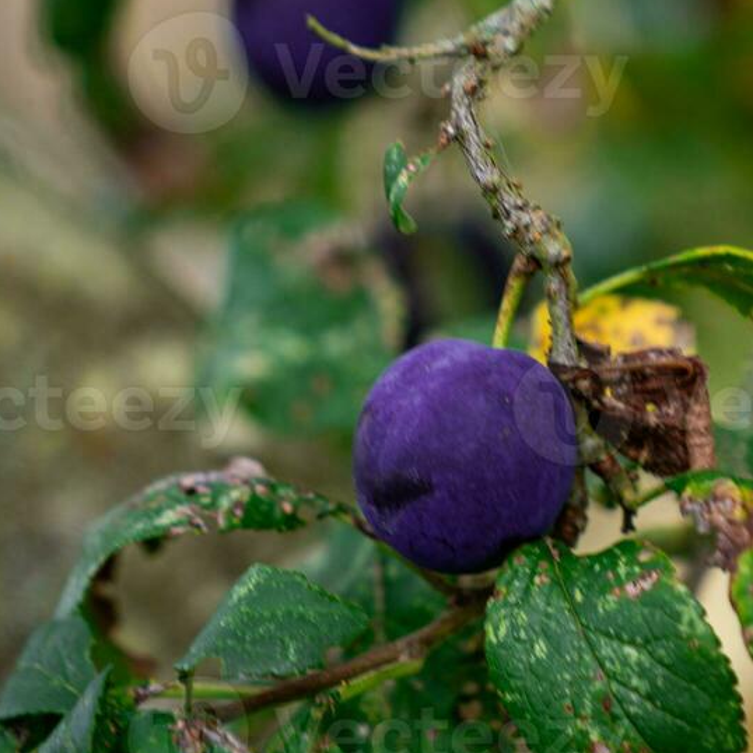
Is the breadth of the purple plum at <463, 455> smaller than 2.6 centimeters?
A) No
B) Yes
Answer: A
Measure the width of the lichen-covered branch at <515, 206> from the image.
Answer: 0.6 centimeters
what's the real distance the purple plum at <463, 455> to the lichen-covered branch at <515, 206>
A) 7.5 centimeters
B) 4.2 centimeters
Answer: B
